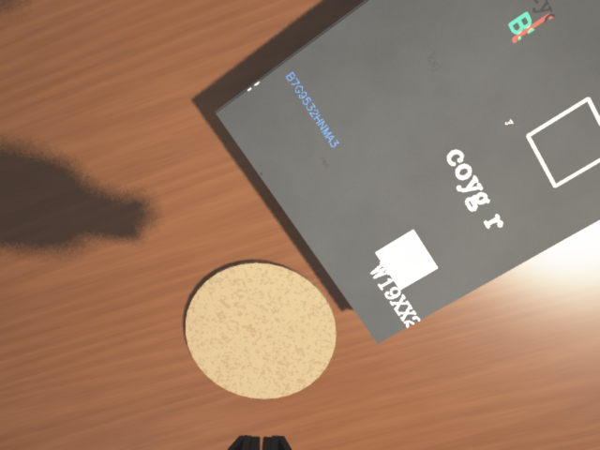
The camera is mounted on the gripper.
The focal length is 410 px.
- Is the book at (431, 144) further left than the gripper is? Answer yes or no.
- No
- In the end effector frame, what up/down move lines me up with the book at (431, 144)? Answer in inches. Roughly is fine.
- Up: 3 inches
- Exercise: find the lateral displacement from the fingertips to the point at (234, 41). Answer in inches. Roughly is fine.
- Left: 1 inch
- from the fingertips, is the coaster at (261, 329) under 2.3 inches away
Answer yes or no.
- No
